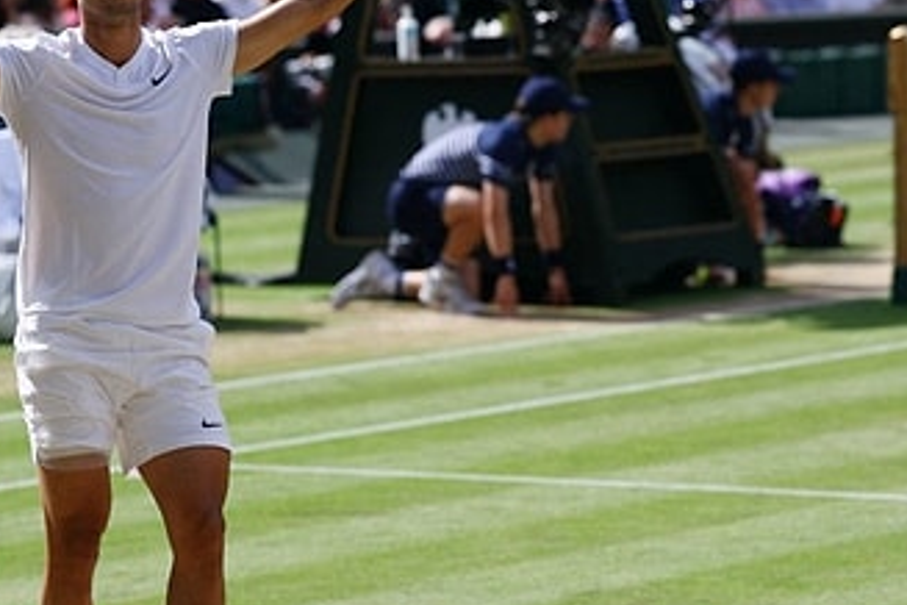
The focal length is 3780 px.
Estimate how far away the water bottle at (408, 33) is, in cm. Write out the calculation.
Edges: (408, 4), (408, 61)
Actual size ≈ 33.4 cm
Size in the image = 61 - 4 = 57 px
Depth = focal length · actual size / size in the image = 3780 · 33.4 / 57 = 2214.9 cm
